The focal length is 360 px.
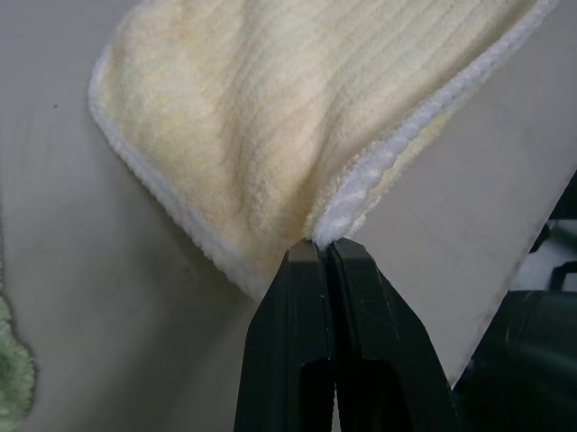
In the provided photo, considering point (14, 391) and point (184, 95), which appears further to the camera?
point (184, 95)

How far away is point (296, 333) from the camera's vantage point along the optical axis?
6.2 centimetres

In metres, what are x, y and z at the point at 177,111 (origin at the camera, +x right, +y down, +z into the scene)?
(-0.053, -0.050, 0.167)

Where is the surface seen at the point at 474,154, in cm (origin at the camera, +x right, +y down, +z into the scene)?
(9.0, -3.1, 17.1)

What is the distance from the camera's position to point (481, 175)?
16.8cm

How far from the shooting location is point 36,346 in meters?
0.14

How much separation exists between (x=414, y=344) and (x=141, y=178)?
0.466 feet

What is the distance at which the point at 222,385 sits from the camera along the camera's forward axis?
13.5 centimetres

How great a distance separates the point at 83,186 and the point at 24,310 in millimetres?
60

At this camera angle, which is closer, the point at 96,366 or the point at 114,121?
the point at 96,366

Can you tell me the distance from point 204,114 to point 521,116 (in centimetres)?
15.7

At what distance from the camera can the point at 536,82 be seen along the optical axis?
0.18 metres

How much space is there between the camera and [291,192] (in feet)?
0.42

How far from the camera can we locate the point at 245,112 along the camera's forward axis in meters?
0.15

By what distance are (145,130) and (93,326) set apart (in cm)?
9.0

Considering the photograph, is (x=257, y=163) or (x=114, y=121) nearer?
(x=257, y=163)

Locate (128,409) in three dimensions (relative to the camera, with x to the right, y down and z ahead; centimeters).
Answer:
(-6.1, 7.3, 13.4)

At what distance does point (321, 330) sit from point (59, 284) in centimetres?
13.9

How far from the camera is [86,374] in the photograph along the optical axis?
0.14 meters

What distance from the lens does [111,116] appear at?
180 mm
